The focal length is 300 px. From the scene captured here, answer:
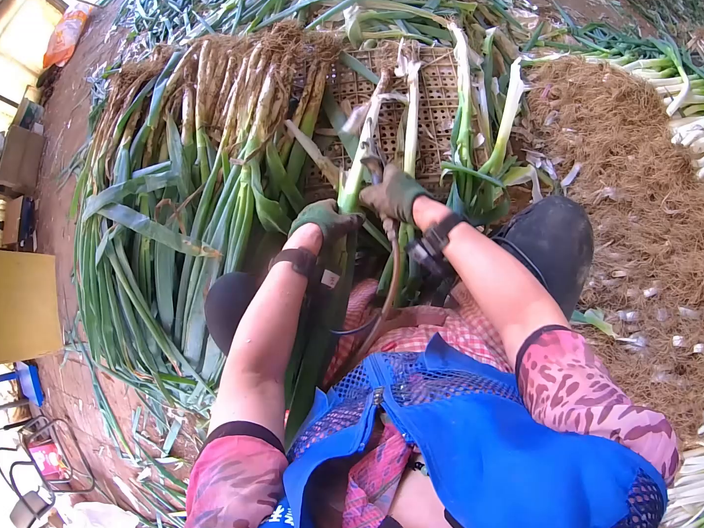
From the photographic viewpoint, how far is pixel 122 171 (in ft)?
1.772

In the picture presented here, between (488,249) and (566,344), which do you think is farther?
(488,249)

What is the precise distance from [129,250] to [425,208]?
26.17 inches

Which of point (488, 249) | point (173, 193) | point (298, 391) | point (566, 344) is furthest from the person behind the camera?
point (173, 193)

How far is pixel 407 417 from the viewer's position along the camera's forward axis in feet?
0.694

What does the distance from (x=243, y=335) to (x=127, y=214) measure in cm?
45.6

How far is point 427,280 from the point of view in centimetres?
72.8

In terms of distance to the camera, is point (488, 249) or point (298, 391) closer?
point (488, 249)

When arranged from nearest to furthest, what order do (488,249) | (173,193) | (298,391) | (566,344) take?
1. (566,344)
2. (488,249)
3. (298,391)
4. (173,193)

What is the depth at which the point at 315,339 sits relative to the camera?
0.447 m

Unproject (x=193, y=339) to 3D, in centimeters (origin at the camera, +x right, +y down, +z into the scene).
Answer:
(-34.9, 16.6, 58.9)

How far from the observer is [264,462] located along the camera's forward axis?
202 millimetres

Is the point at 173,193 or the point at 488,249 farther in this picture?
the point at 173,193

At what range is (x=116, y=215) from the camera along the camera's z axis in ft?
1.689

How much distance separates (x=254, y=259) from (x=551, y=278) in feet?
1.754

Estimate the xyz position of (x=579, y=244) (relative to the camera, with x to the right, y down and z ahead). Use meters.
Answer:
(0.332, -0.029, 0.353)

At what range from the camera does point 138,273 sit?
23.30 inches

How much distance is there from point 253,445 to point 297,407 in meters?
0.205

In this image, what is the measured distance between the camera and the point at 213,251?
0.561 meters

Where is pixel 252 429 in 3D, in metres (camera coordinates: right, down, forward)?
(-0.091, 0.150, 0.235)

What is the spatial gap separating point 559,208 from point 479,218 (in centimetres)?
31.4

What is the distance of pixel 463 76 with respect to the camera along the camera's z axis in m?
0.610

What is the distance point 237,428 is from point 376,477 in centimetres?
13.2
